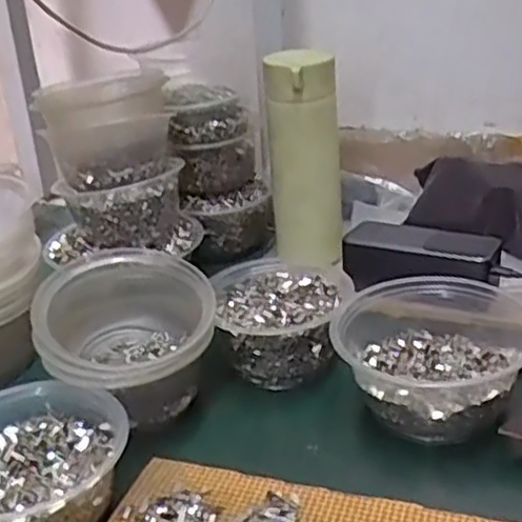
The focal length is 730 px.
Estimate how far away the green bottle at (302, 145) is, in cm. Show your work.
Edge pixels: (298, 48), (309, 265)
Physical span ≈ 20.2 cm
Span in the image = sqrt((309 - 298)^2 + (265 - 48)^2) = 217 px
Depth = focal length * physical span / span in the image = 730 * 20.2 / 217 = 68.0 cm
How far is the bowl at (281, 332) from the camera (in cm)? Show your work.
Edge pixels: (211, 285), (353, 285)
Physical span ≈ 10.9 cm
Span in the image = 353 - 211 = 142 px
Depth = focal length * physical span / span in the image = 730 * 10.9 / 142 = 56.0 cm
